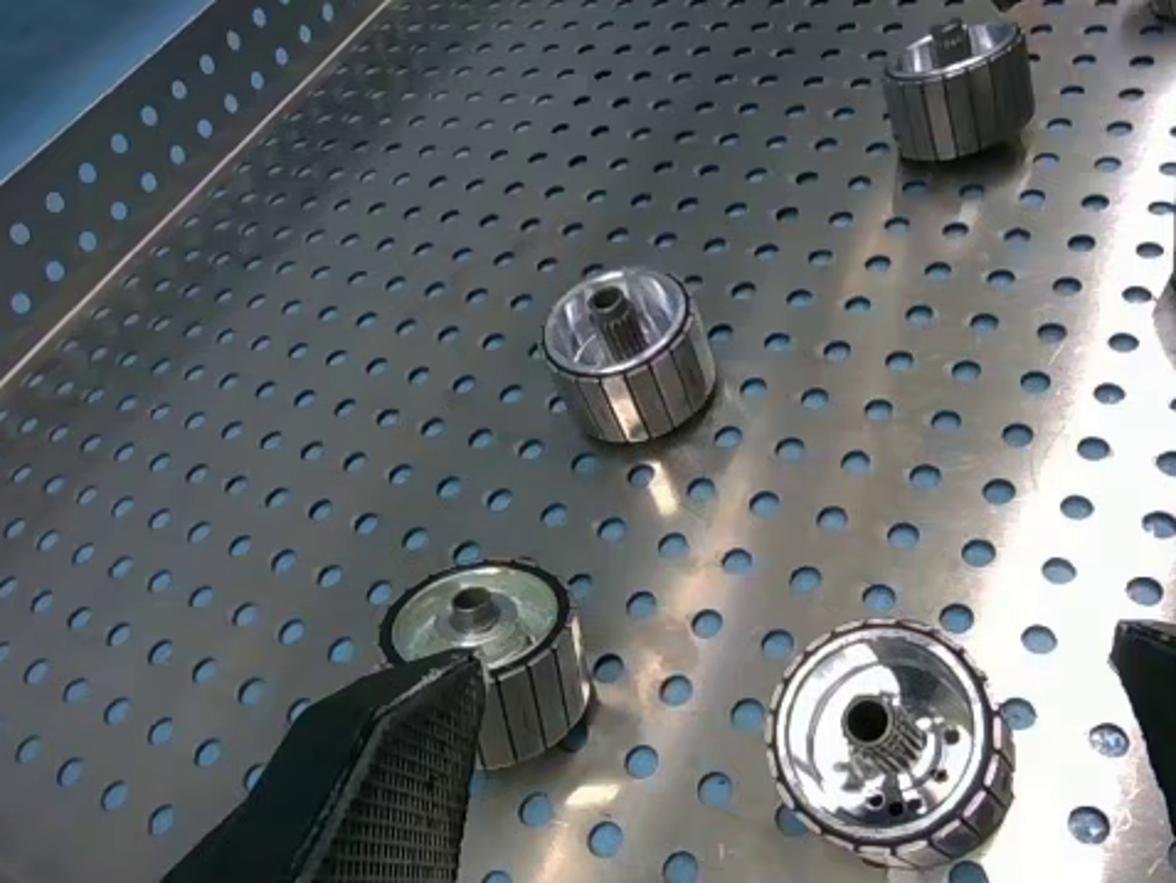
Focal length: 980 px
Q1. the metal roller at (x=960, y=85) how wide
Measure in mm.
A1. 35 millimetres or so.

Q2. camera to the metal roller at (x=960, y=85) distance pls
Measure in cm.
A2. I'd estimate 24.3 centimetres.

